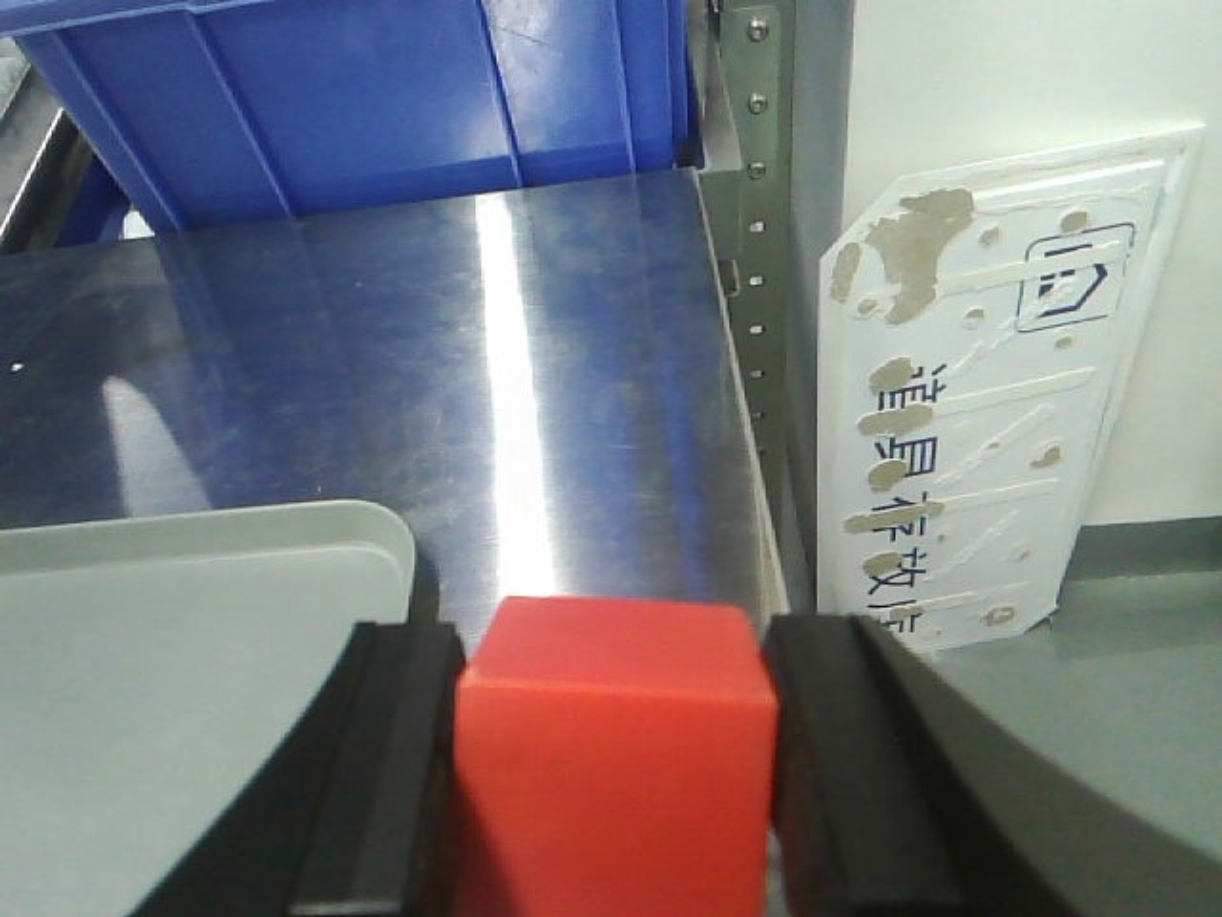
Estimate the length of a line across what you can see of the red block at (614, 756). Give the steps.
Physical span ~ 3.3 cm
Endpoints: (453, 756), (774, 756)
Apparent span = 774 - 453 = 321 px
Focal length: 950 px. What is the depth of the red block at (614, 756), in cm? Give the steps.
Distance from the camera = focal length * physical span / apparent span = 950 * 3.3 / 321 = 9.8 cm
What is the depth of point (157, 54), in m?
0.474
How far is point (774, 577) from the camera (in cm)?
33.0
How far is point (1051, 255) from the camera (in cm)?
81.9
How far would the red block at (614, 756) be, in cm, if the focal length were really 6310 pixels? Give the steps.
Distance from the camera = focal length * physical span / apparent span = 6310 * 3.3 / 321 = 64.9 cm
